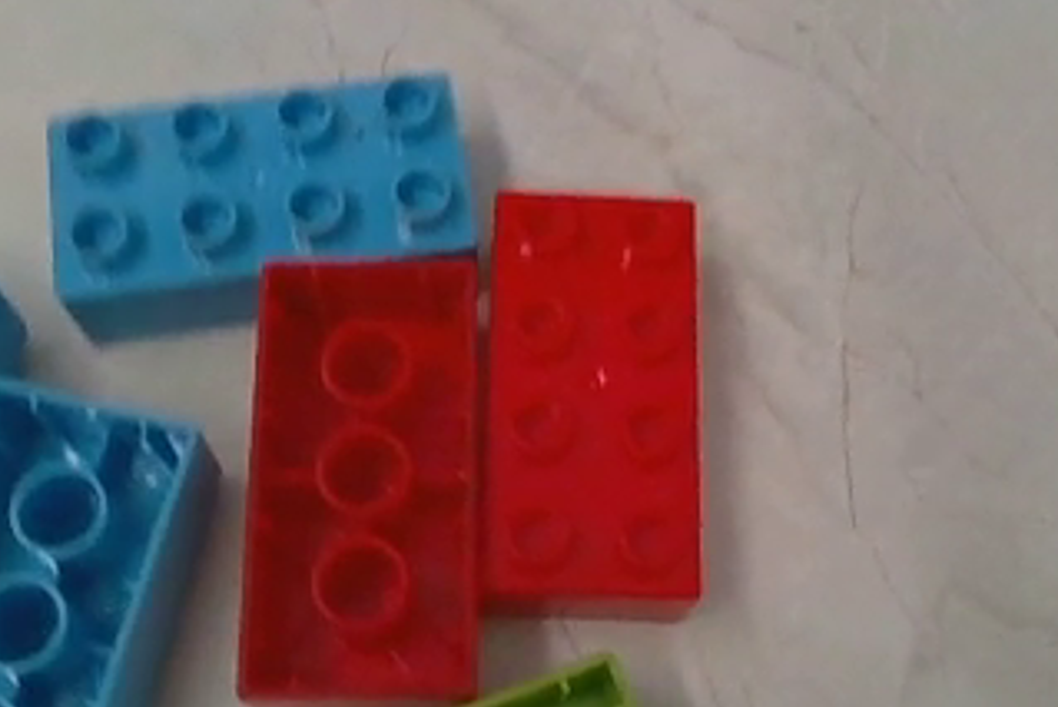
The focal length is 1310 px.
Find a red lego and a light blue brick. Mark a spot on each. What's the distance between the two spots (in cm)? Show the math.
Red lego: at (595, 363), depth: about 19.4 cm
Light blue brick: at (174, 194), depth: about 19.9 cm
Offset across the image: about 6.9 cm
Depth offset = 19.9 - 19.4 = 0.5 cm
Distance = sqrt(offset across the image^2 + depth offset^2) = sqrt(6.9^2 + 0.5^2) = 6.9 cm
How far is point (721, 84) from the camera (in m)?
0.23
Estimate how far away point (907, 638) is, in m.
0.20
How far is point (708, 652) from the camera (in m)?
0.20
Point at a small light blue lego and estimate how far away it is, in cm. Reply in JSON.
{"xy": [28, 635], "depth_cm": 17.6}
